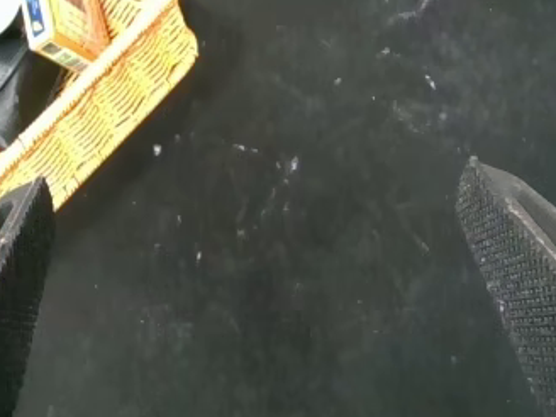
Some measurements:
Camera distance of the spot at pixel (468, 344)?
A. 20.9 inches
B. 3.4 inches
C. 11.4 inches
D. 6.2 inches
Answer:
C
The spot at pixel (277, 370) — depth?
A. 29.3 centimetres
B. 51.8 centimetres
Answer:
A
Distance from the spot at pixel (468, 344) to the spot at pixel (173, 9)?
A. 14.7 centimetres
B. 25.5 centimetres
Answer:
B
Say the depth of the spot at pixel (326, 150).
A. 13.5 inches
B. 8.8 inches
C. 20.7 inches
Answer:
A
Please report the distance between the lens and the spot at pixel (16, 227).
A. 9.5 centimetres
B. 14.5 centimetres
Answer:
A
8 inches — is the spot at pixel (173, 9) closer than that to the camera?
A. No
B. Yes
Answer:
A
